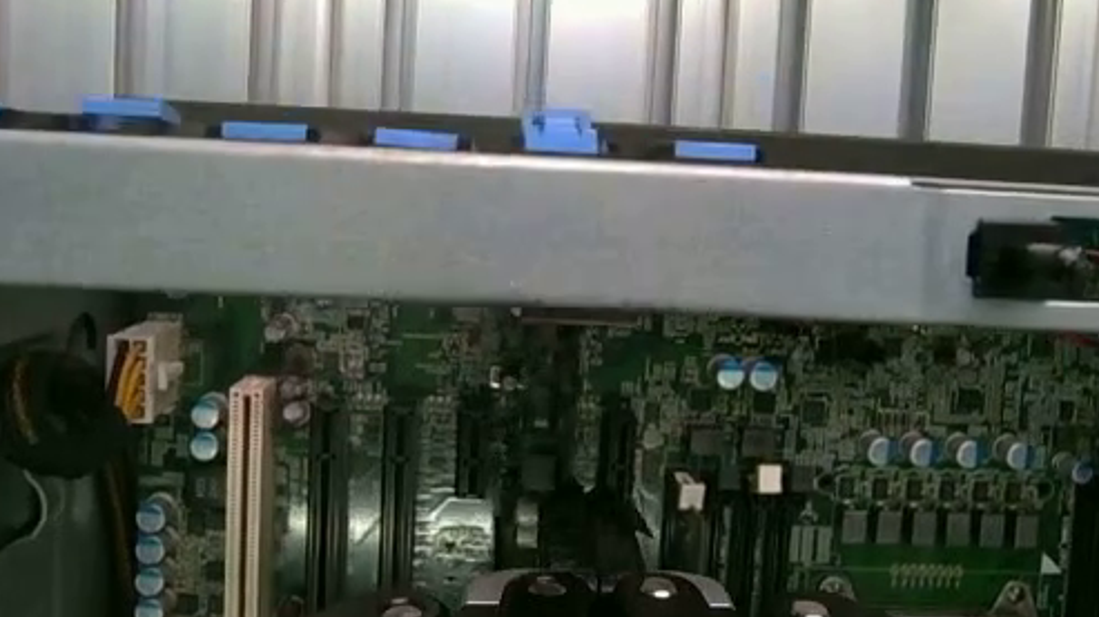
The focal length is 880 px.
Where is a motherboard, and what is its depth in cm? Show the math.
Position in the image: (899, 468)
Edge pixels: (138, 479), (1079, 486)
Apparent size = sqrt((1079 - 138)**2 + (486 - 479)**2) = 941 px
True size ~ 27.5 cm
Distance = focal length * true size / apparent size = 880 * 27.5 / 941 = 25.7 cm
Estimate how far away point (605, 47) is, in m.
0.265
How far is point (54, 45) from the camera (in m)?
0.256
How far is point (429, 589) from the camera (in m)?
0.252
